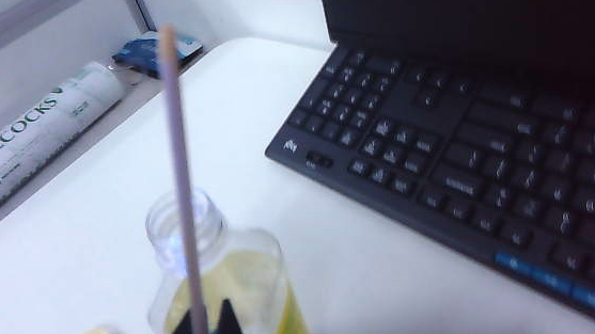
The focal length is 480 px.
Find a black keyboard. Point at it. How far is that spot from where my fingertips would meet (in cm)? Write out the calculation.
Where the fingertips would meet: at (214, 303), depth ≈ 9.6 cm
Black keyboard: at (481, 161), depth ≈ 35.0 cm
Forward = object depth − fingertip depth = 35.0 − 9.6 = 25.4 cm
Right of the fingertips ≈ 16.7 cm
Down from the fingertips ≈ -0.4 cm
Total distance = √(forward² + right² + down²) = √(25.4² + 16.7² + (-0.4)²) = 30.4 cm
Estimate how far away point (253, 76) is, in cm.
58.1
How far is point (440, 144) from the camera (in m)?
0.372
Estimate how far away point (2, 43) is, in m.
0.671
